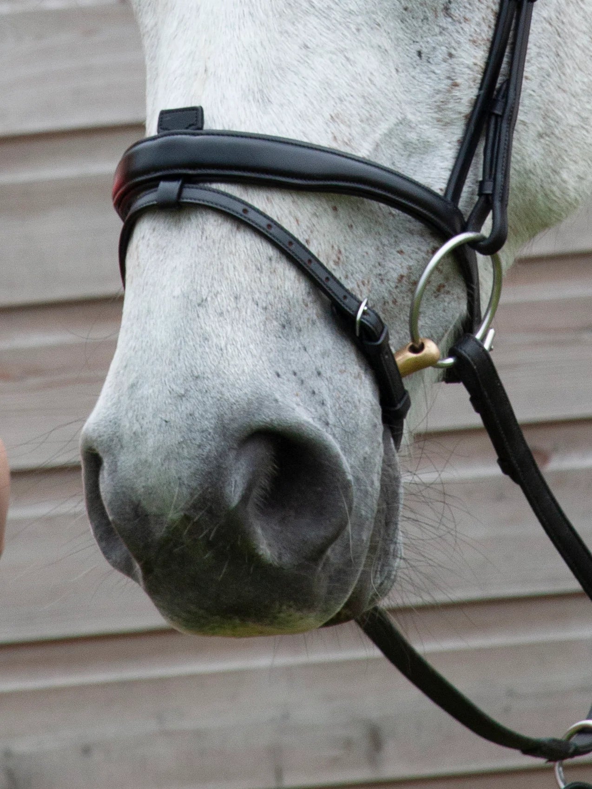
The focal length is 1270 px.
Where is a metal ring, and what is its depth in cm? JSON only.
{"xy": [428, 275], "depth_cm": 66.0}
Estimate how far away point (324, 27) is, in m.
0.637
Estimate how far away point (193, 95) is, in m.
0.635
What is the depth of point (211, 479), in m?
0.587
